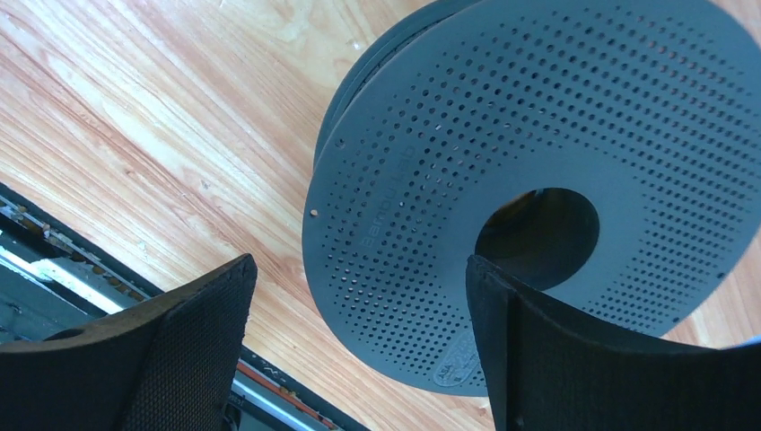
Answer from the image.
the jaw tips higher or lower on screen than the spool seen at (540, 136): lower
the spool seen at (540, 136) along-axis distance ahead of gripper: 30 mm
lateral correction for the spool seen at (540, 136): right
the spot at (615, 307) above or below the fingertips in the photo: below
